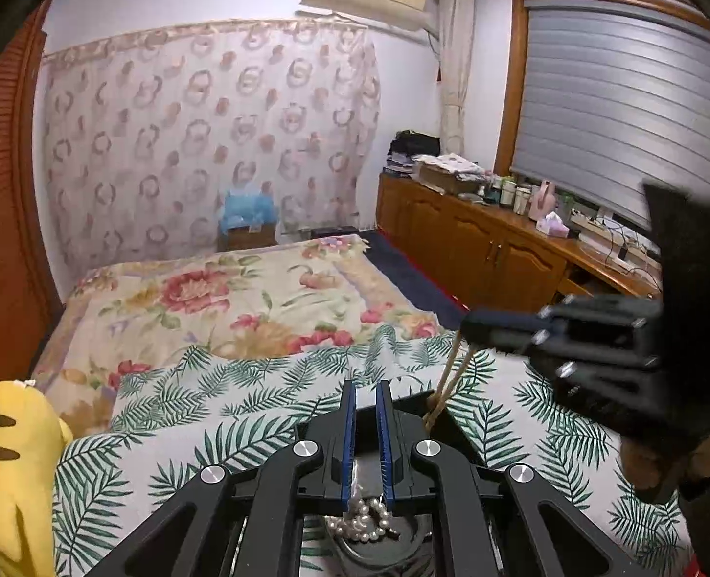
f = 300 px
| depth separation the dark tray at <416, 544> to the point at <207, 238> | 164 cm |
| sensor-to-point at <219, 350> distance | 72 cm |
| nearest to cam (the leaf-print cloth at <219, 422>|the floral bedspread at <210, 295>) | The leaf-print cloth |
